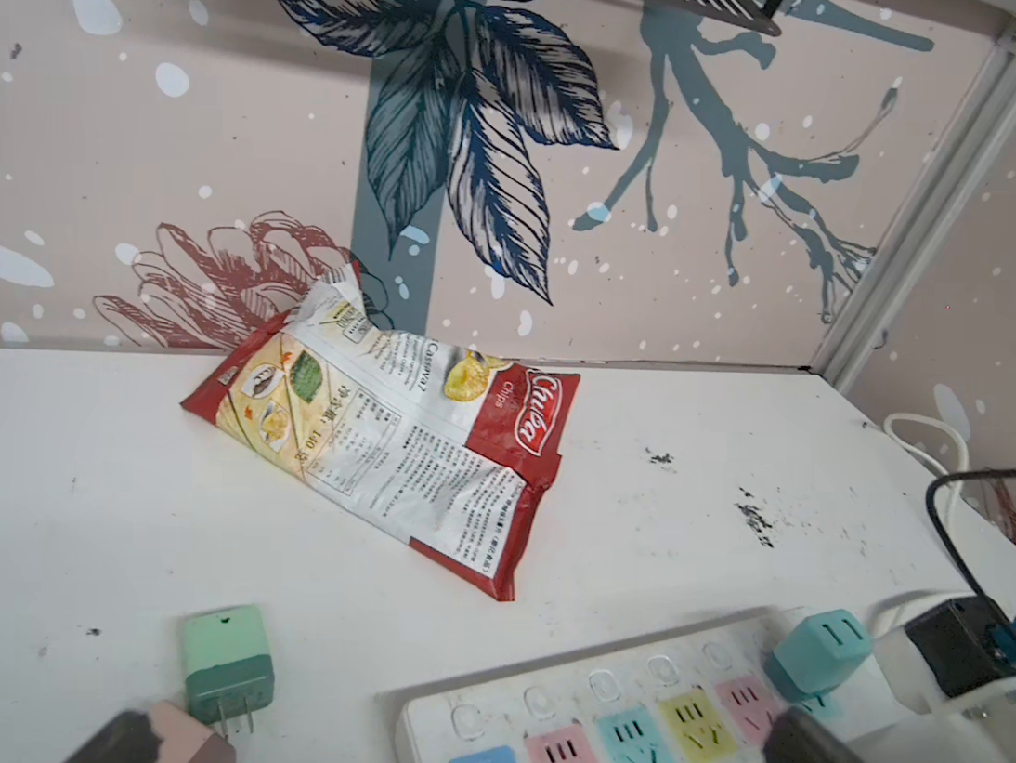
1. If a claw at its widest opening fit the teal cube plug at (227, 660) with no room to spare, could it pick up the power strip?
No.
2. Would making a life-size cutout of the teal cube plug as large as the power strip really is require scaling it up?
Yes.
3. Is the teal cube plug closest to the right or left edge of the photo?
Left.
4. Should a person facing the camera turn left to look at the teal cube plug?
No.
